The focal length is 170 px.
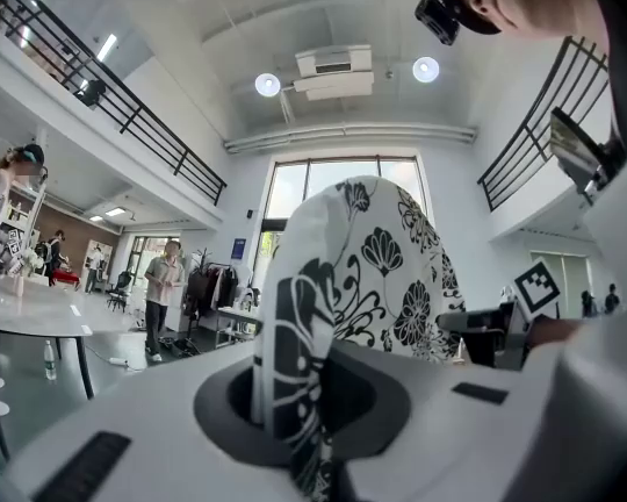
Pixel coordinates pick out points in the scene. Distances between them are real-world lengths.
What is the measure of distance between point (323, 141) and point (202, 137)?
2.847 meters

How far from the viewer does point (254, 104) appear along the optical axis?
11.843 ft

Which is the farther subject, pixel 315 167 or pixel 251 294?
pixel 315 167

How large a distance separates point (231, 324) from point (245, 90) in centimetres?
525.4

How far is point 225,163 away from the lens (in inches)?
157.74

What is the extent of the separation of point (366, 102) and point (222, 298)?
17.944 feet

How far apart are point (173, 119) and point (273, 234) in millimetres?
3194

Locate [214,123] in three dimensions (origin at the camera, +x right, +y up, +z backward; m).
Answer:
(-2.316, 3.077, -3.245)

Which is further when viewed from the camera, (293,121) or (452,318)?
(293,121)

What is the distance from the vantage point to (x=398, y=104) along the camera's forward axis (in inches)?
133.94

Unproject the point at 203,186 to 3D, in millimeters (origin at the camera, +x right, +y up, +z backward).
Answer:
(-2443, 1465, -3360)

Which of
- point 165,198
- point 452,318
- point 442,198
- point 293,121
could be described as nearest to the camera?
point 452,318

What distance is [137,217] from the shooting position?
3688 millimetres

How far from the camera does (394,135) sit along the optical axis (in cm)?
346.8

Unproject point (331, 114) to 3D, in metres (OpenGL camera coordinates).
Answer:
(0.521, 3.482, -3.816)

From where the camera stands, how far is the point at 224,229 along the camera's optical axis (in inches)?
142.81

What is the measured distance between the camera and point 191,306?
248.3cm

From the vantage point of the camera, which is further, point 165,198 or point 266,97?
point 266,97

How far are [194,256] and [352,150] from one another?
13.714 feet

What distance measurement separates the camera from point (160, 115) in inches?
77.93

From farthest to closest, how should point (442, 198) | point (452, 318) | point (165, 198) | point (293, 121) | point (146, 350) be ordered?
point (293, 121) → point (442, 198) → point (165, 198) → point (146, 350) → point (452, 318)

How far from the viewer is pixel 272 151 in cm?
407.3

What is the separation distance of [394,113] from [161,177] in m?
5.208
